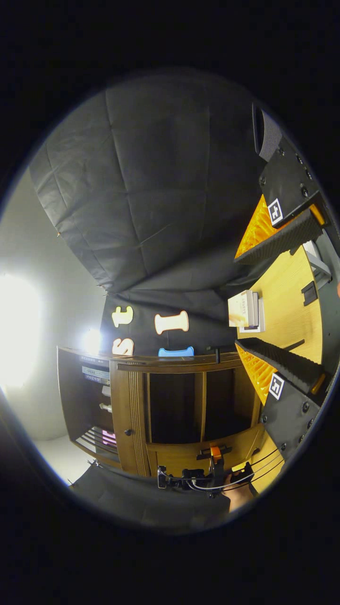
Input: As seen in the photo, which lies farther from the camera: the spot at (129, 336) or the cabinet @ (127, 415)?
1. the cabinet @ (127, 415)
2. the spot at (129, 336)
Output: 2
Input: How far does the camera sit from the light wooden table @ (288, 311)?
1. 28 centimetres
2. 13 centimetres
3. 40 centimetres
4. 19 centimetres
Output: 3
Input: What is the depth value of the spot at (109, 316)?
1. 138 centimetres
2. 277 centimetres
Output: 1
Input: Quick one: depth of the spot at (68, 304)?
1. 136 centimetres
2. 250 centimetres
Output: 1
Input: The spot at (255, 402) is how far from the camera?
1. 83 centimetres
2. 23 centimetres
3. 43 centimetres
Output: 3
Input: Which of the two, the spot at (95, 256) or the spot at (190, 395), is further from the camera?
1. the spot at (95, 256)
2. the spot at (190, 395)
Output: 1
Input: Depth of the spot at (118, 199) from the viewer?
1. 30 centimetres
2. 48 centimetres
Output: 2
